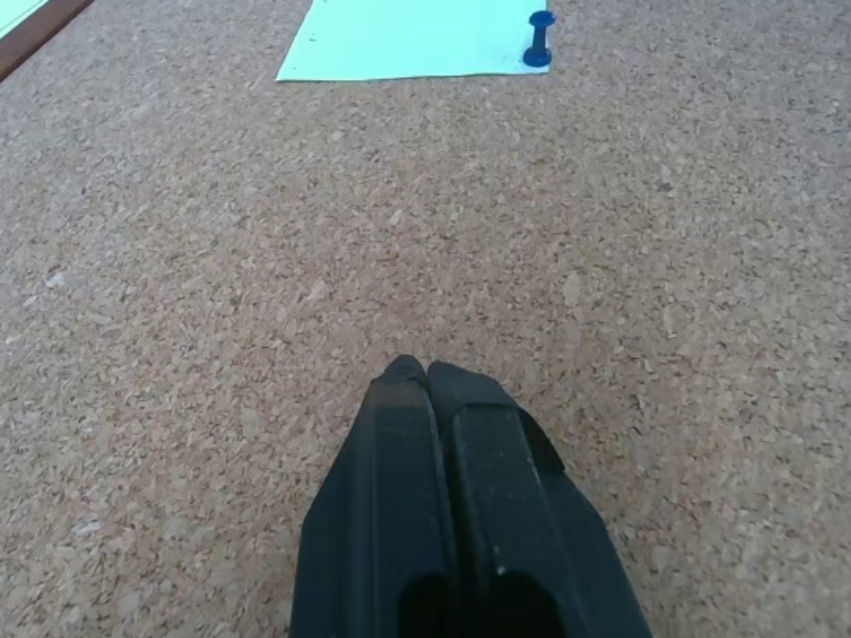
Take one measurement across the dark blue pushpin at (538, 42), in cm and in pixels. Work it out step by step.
Physical size ~ 1.4 cm
Endpoints: (535, 67), (542, 11)
Size in the image = sqrt((542 - 535)**2 + (67 - 11)**2) = 56 px
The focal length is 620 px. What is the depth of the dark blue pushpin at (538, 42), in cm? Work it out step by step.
Distance from the camera = focal length * physical size / size in the image = 620 * 1.4 / 56 = 15.5 cm
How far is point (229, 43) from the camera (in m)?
0.197
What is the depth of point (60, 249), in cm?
14.4
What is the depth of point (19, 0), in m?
0.266
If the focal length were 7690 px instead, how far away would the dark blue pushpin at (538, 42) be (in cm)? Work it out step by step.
Distance from the camera = focal length * physical size / size in the image = 7690 * 1.4 / 56 = 192.2 cm
